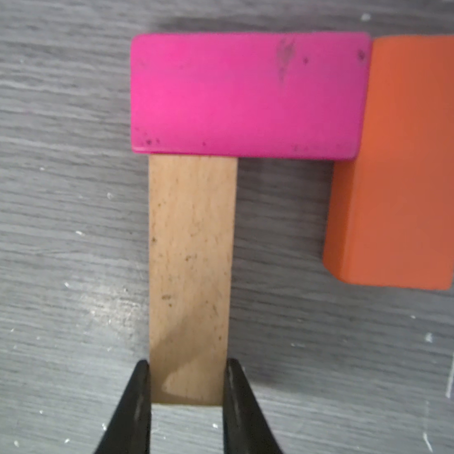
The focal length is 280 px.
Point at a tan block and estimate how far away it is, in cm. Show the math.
Position in the image: (190, 265)
Edge pixels: (184, 404), (193, 155)
Apparent span = √((193 - 184)² + (404 - 155)²) = 249 px
True span ≈ 6.9 cm
Depth = focal length × true span / apparent span = 280 × 6.9 / 249 = 7.8 cm
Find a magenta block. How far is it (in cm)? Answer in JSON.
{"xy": [251, 93], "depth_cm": 7.0}
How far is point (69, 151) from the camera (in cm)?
9.3
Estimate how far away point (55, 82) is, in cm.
8.9
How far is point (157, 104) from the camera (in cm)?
7.1
